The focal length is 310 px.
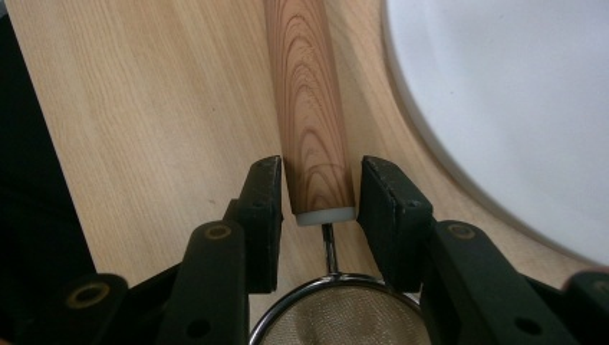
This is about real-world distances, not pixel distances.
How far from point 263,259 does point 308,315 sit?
45 millimetres

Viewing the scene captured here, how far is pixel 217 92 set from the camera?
0.437 feet

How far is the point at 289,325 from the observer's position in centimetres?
10.3

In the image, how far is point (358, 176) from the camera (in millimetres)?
122

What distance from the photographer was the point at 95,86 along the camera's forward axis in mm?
144

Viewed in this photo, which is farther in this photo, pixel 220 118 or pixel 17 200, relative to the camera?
pixel 17 200

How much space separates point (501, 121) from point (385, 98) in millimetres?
40

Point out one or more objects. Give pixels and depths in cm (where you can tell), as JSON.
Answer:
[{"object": "mesh strainer", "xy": [338, 319]}, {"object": "wood-grain handle", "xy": [309, 108], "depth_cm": 9.3}]

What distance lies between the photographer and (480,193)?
106mm

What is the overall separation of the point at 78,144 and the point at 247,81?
0.09m

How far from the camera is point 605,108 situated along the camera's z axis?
0.325 feet

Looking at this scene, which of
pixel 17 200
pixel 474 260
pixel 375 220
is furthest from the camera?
pixel 17 200

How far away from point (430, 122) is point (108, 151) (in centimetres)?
13.7

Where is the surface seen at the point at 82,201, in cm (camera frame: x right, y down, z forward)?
(-10.1, 1.4, 14.2)

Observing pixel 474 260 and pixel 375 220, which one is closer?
pixel 474 260

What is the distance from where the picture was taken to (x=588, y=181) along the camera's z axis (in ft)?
0.32

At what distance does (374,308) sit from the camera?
110mm

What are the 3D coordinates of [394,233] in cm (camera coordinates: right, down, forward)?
(2.1, 1.5, 7.4)
